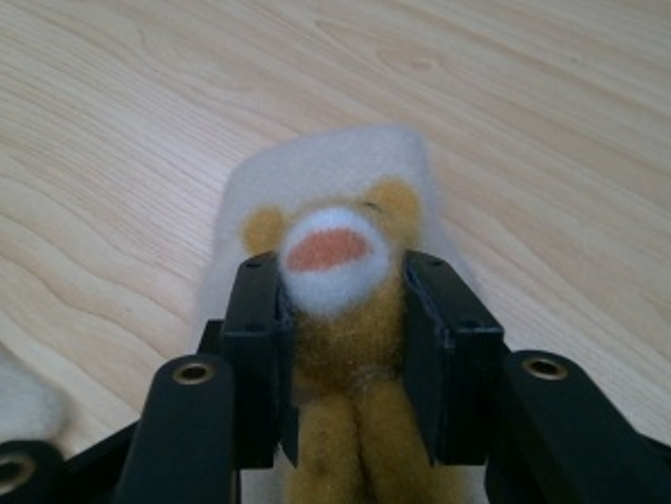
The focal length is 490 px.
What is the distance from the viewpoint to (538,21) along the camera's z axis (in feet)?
0.909

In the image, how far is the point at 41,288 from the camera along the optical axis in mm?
173

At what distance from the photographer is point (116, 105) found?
0.223 metres

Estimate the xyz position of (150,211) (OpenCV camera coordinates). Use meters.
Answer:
(-0.075, -0.017, 0.195)

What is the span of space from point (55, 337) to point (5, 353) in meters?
0.017

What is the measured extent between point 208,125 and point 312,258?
156 millimetres

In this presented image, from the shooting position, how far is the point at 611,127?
9.40 inches

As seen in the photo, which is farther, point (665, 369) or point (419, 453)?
point (665, 369)

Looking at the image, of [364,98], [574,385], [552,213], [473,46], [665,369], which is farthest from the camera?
[473,46]

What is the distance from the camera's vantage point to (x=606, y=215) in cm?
21.2

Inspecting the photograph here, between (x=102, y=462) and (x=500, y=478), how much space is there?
55mm

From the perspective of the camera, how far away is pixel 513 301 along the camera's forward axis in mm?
188

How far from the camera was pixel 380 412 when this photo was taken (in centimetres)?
8.5

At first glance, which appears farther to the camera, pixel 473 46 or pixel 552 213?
pixel 473 46

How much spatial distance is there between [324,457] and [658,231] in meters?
0.189

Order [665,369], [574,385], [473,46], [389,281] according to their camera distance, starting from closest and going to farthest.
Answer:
[574,385], [389,281], [665,369], [473,46]

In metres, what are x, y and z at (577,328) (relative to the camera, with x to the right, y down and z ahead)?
(0.087, 0.028, 0.184)

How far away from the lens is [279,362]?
76mm

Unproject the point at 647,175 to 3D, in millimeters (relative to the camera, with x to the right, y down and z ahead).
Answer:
(137, -34, 226)

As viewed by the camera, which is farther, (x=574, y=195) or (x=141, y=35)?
(x=141, y=35)

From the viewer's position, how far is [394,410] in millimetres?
85

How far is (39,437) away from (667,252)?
0.788 ft

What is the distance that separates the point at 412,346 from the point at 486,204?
13.9 centimetres
